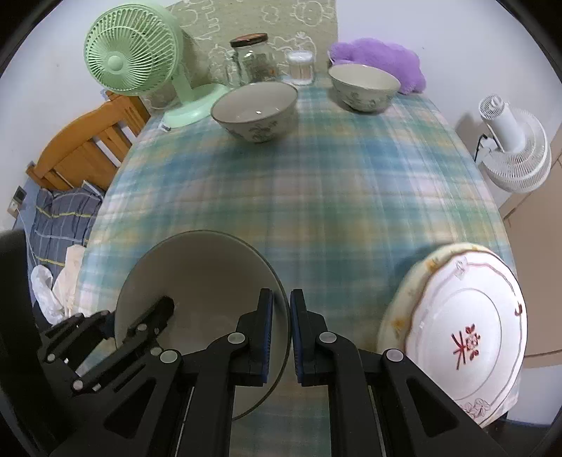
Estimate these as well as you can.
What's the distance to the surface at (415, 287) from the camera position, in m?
0.156 m from the camera.
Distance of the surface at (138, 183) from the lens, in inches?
Roughly 12.8 in.
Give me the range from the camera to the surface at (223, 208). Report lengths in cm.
The depth is 26.9 cm.
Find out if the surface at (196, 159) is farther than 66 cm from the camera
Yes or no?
No.
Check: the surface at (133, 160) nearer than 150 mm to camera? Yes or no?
No.
